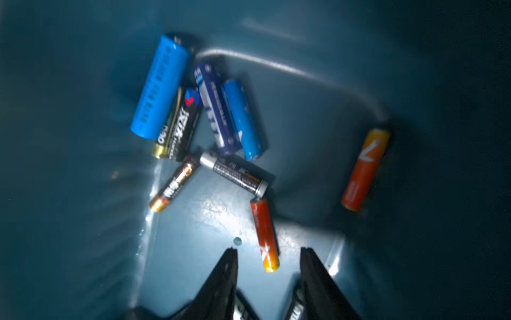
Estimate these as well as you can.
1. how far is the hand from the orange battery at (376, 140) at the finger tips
8.2 centimetres
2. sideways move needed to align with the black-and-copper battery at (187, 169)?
5.0 centimetres to the left
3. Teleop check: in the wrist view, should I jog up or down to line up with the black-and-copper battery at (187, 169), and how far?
3.3 centimetres up
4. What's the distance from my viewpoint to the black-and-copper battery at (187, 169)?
10.9 centimetres
